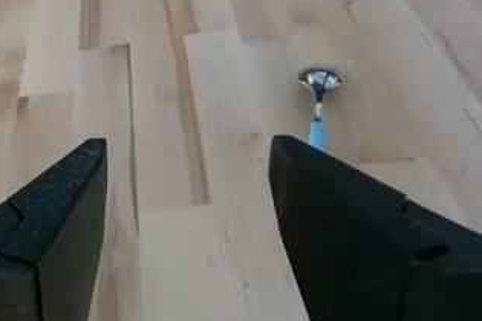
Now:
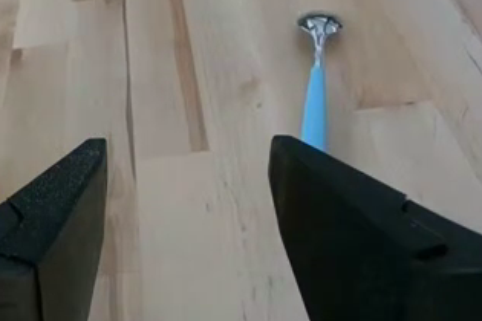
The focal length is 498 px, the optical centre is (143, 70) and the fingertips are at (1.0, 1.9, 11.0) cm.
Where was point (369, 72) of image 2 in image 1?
[369, 127]
